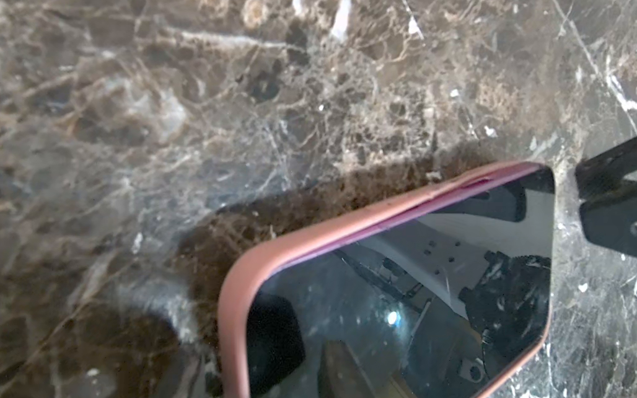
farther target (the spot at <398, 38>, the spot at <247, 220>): The spot at <398, 38>
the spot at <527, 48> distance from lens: 199 millimetres
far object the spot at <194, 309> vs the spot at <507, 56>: The spot at <507, 56>
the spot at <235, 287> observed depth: 95 millimetres
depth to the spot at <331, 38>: 123 millimetres
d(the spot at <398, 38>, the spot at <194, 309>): 103 millimetres
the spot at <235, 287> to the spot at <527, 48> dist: 175 millimetres
